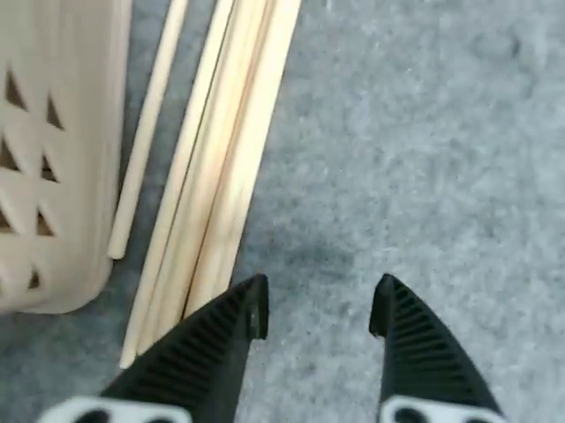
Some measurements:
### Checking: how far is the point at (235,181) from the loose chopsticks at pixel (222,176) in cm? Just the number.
0.5

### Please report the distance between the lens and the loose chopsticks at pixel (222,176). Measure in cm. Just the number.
14.3

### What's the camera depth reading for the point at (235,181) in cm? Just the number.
14.2

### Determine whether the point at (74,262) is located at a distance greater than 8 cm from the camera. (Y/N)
Y

